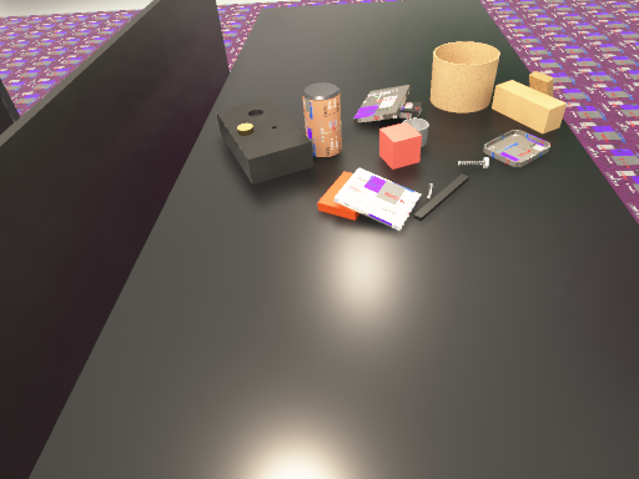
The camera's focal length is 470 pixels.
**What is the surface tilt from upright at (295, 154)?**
Roughly 1 degree.

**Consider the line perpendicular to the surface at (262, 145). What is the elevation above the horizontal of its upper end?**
Roughly 90 degrees.

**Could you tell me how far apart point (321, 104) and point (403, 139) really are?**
Roughly 153 millimetres.

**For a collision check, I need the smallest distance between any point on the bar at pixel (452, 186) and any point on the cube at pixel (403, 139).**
Roughly 83 millimetres.

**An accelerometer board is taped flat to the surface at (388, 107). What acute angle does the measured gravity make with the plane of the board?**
Roughly 76 degrees.

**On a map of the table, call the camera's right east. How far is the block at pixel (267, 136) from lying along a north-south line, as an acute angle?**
Roughly 21 degrees.

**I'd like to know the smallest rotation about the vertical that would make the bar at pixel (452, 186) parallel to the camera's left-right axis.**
Roughly 47 degrees.

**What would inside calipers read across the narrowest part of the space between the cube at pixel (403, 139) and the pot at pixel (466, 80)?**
Roughly 176 millimetres.

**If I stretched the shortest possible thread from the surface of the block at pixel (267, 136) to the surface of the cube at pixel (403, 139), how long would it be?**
Roughly 124 millimetres.

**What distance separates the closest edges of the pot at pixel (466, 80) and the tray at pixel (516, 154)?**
Roughly 112 millimetres.

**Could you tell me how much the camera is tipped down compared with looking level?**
Roughly 41 degrees.

